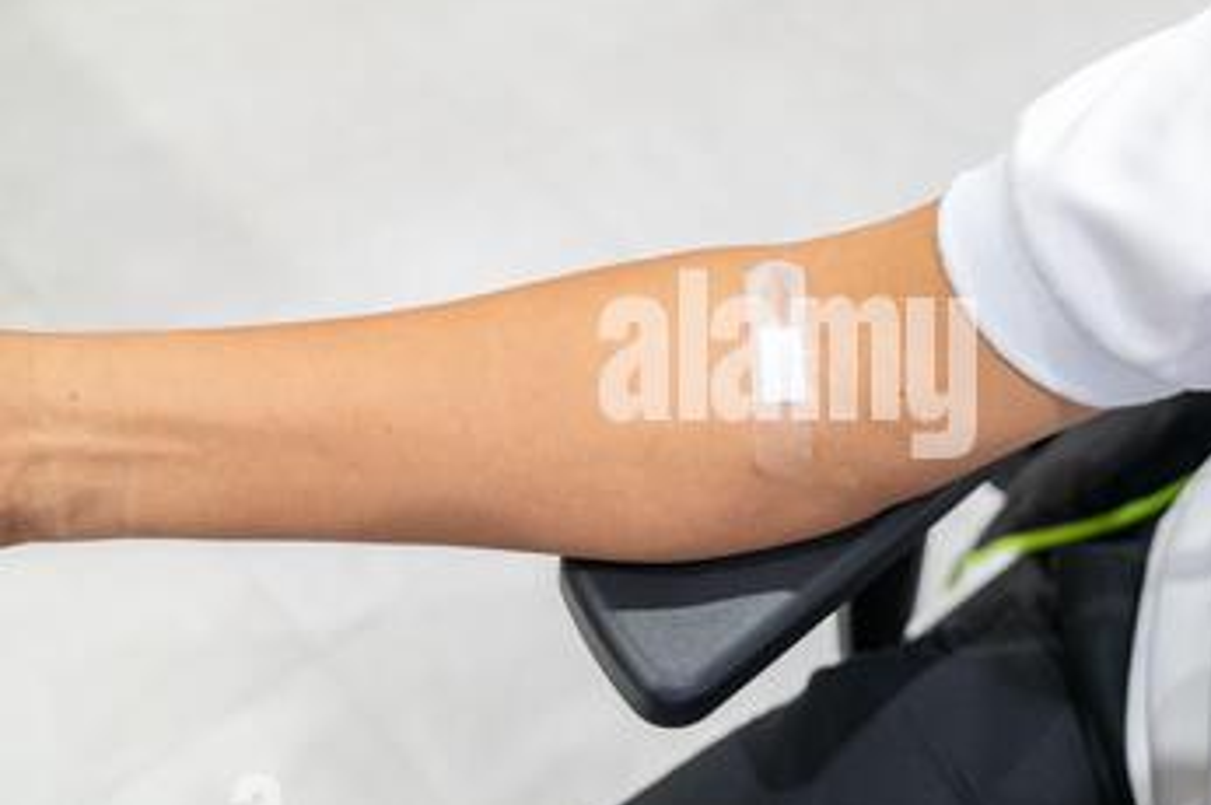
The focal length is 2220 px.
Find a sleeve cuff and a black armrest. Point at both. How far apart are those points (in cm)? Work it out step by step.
Sleeve cuff: pixel (1027, 299), depth ≈ 73.2 cm
Black armrest: pixel (733, 607), depth ≈ 76.9 cm
Gap across the image ≈ 14.4 cm
Depth gap = 76.9 − 73.2 = 3.7 cm
Total distance = √(gap across the image² + depth gap²) = √(14.4² + 3.7²) = 14.9 cm
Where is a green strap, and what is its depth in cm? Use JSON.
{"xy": [1069, 530], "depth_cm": 91.4}
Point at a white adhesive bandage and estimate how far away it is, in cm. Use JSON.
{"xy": [782, 369], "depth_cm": 76.1}
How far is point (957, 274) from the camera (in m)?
0.741
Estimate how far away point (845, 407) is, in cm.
76.2
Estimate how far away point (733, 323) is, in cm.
76.8
